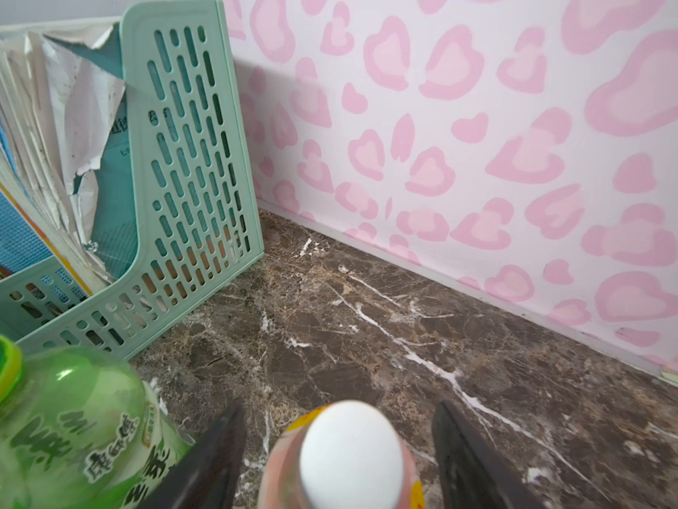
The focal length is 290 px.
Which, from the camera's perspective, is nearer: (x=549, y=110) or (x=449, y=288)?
(x=549, y=110)

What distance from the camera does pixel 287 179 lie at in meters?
0.49

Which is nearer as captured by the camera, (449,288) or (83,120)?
(83,120)

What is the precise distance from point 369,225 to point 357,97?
0.18m

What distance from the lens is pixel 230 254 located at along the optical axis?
1.215 feet

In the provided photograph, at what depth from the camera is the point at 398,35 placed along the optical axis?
0.997ft

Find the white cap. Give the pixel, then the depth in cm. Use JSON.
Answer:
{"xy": [350, 453], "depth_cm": 7.9}

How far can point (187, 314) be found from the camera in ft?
1.15

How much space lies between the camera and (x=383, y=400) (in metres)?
0.29

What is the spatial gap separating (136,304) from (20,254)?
0.12m

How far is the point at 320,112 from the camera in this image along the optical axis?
0.39 metres

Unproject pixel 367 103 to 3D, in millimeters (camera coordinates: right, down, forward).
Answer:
(35, -177, 359)

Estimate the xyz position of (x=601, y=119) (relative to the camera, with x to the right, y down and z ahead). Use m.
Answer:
(0.243, -0.116, 0.264)

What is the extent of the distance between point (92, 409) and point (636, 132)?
16.72 inches

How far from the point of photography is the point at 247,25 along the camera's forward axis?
1.236 ft

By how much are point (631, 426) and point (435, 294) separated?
22.4 centimetres

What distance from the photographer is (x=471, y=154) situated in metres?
0.33

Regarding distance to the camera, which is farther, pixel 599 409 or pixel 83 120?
pixel 599 409
